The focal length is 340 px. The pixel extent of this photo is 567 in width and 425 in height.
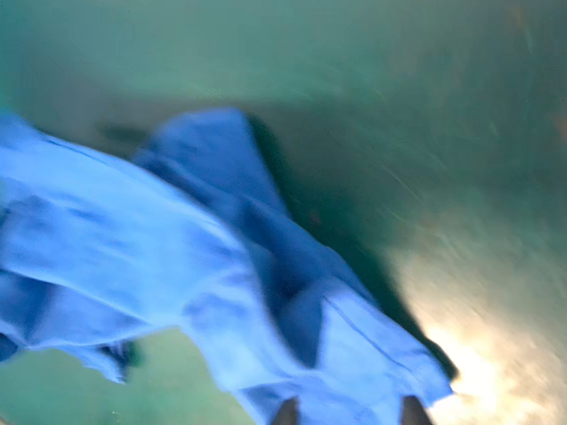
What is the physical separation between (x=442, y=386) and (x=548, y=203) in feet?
0.317

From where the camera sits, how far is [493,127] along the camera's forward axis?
14.1 centimetres

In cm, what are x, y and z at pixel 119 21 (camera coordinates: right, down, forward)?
(-12.2, -13.7, 29.5)

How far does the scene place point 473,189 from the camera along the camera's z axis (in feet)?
0.484

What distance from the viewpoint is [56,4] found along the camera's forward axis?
346mm

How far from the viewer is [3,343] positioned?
1.107ft

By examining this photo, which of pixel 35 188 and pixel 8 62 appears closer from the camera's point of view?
pixel 35 188

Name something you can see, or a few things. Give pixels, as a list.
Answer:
- blue shirt [152,235]

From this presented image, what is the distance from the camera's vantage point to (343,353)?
172mm

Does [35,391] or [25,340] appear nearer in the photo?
[25,340]

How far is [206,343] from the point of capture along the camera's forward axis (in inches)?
6.05

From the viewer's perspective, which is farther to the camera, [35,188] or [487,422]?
[35,188]

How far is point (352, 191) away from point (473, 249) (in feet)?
0.228

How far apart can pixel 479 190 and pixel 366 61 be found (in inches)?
3.34

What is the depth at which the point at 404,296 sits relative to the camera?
0.171 m

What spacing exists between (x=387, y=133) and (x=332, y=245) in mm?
66

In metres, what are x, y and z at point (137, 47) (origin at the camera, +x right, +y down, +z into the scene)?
(-0.106, -0.115, 0.284)

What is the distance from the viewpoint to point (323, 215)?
7.79 inches
